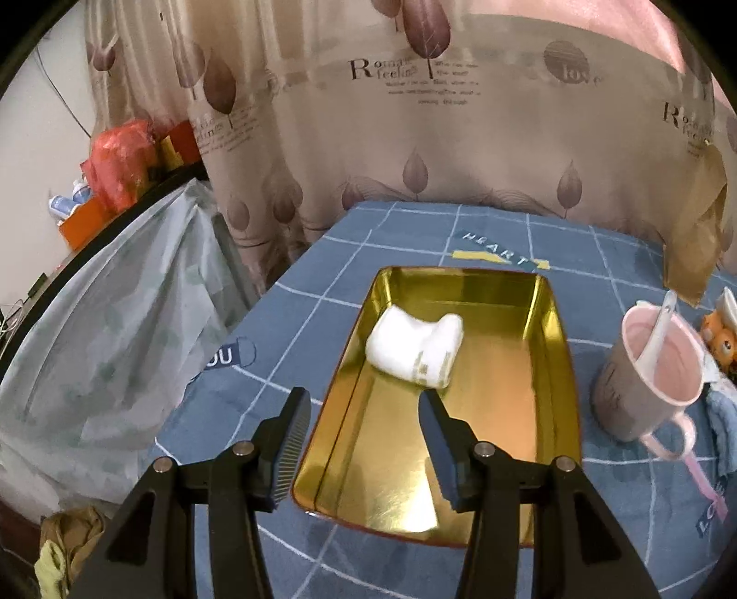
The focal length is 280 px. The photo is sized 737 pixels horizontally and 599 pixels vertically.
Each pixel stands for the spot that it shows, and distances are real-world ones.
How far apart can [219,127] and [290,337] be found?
1.450 feet

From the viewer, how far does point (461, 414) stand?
0.210 metres

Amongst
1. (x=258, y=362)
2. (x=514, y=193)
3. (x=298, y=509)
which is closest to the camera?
(x=298, y=509)

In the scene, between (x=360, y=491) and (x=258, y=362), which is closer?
(x=360, y=491)

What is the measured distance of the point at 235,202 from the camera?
0.514m

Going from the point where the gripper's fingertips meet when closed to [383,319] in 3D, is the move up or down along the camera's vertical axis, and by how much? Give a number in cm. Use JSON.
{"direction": "up", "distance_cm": 3.3}

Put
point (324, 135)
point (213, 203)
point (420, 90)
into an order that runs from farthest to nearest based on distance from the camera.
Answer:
1. point (213, 203)
2. point (324, 135)
3. point (420, 90)

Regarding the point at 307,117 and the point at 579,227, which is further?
the point at 307,117

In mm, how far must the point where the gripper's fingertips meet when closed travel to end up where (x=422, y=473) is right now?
105

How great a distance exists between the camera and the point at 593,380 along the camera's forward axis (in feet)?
0.633

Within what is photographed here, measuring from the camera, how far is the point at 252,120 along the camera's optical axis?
460mm

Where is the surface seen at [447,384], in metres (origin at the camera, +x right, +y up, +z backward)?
(0.070, -0.056, -0.223)

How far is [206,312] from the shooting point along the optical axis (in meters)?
0.611

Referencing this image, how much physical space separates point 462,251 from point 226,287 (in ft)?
1.909

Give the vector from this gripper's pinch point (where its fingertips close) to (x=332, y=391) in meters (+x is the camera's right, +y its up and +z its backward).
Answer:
(-0.022, -0.018, -0.068)

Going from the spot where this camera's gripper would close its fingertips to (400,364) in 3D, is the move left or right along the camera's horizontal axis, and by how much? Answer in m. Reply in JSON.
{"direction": "right", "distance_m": 0.031}

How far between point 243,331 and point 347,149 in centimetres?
39.2

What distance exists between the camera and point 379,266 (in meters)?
0.375

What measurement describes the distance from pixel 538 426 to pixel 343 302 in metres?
0.248

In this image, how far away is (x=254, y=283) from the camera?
67.6 cm

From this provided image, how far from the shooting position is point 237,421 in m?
0.240

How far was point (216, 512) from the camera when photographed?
0.159ft

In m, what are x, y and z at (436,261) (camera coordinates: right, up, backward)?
(0.097, 0.074, -0.362)

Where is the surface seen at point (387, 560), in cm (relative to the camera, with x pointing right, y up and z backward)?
(1.6, -16.4, -13.8)

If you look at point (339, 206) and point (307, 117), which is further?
point (339, 206)

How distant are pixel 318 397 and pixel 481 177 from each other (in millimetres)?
428

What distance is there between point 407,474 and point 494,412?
0.085 m
